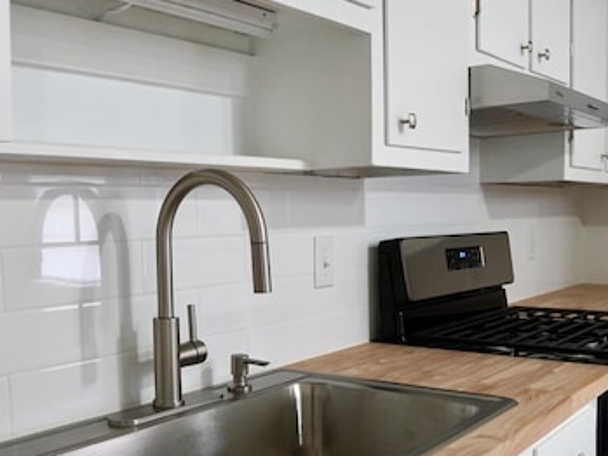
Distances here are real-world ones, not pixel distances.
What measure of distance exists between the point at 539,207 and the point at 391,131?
1.88m

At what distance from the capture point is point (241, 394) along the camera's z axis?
4.97ft

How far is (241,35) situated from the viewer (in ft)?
5.64

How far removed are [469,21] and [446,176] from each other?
64 centimetres

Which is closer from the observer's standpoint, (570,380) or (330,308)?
(570,380)

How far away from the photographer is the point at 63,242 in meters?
1.31

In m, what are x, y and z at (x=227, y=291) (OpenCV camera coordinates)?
(-0.17, 0.14, 1.64)

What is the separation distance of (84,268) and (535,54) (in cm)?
171

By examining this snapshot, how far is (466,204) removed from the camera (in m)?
2.72

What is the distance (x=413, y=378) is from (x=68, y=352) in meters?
0.76

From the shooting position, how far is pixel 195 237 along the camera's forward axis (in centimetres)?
157

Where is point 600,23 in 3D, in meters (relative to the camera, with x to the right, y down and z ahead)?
(1.10, -0.76, 3.04)

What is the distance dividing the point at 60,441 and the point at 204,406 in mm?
304

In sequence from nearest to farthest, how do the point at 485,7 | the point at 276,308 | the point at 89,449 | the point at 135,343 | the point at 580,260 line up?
the point at 89,449, the point at 135,343, the point at 276,308, the point at 485,7, the point at 580,260

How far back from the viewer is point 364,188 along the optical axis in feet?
7.02

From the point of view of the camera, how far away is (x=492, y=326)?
2350mm

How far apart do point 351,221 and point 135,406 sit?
87 centimetres

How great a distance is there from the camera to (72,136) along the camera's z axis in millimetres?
1354

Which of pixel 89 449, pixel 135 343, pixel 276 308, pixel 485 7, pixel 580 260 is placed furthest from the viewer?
pixel 580 260

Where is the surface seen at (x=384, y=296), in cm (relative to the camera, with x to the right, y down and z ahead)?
(22, 19, 216)

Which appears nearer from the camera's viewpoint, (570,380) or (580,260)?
(570,380)

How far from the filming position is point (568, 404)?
1.53 meters
